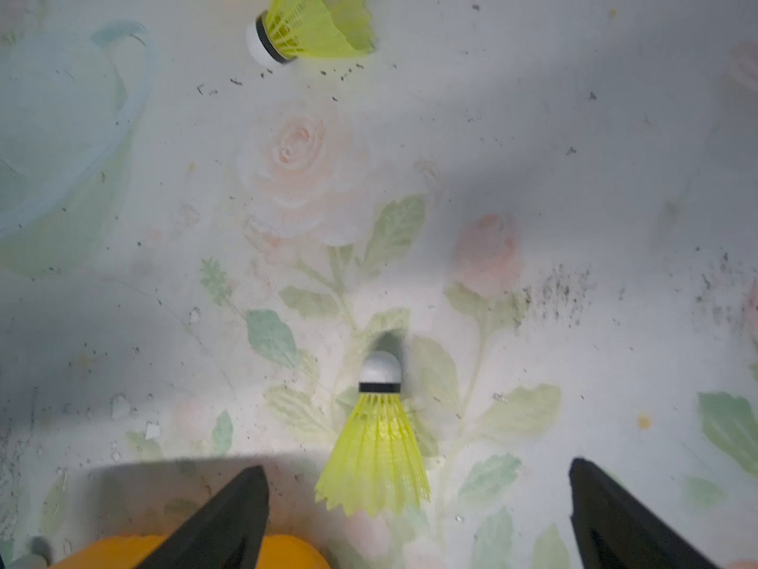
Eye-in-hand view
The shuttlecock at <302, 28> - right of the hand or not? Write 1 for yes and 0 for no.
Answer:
0
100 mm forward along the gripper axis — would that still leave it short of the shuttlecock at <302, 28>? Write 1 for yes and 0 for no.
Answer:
1
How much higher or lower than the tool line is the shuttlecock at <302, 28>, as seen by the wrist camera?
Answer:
135 mm up.
